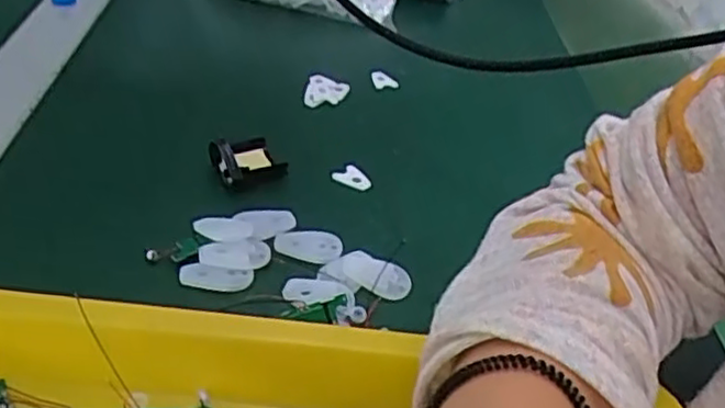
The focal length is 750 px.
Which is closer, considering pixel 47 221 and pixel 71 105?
pixel 71 105

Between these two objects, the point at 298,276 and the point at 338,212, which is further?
the point at 338,212

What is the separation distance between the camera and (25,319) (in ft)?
1.003

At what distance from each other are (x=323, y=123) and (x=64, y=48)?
0.216m

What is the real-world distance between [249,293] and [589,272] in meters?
0.165

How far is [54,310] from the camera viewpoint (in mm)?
307

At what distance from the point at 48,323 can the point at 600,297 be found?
0.216 m

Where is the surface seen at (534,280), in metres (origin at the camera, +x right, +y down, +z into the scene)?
(0.064, 0.028, 0.279)

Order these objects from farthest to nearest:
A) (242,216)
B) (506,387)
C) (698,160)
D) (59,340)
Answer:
(242,216), (59,340), (698,160), (506,387)

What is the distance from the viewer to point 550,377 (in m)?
0.231

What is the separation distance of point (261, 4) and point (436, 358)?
0.510 meters

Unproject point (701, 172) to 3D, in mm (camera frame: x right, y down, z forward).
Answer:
(123, -11, 273)

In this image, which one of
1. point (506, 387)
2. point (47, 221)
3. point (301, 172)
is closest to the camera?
point (506, 387)

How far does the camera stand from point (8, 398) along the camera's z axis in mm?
301

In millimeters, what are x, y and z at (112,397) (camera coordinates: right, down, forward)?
(-104, 81, 313)

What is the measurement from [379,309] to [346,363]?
0.066 metres

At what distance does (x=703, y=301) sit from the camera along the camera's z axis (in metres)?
0.307

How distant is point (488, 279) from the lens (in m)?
0.300

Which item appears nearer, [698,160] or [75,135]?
[698,160]

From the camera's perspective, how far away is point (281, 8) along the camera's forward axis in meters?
0.687

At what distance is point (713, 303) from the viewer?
12.20 inches

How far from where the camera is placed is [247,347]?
1.026 feet

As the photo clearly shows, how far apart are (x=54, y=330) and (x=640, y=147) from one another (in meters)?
0.247
